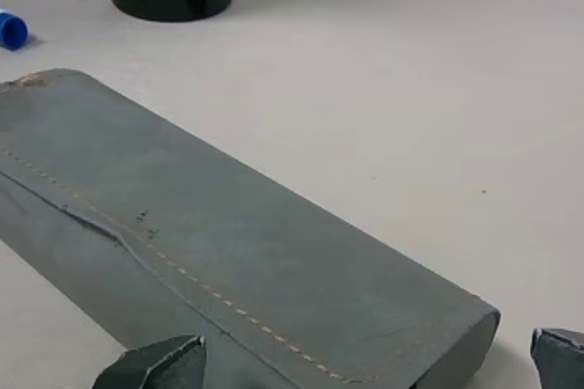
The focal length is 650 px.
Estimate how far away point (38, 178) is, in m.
0.155
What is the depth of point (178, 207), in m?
0.149
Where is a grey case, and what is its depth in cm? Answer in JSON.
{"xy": [342, 344], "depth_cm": 12.0}
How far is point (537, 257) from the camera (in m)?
0.173
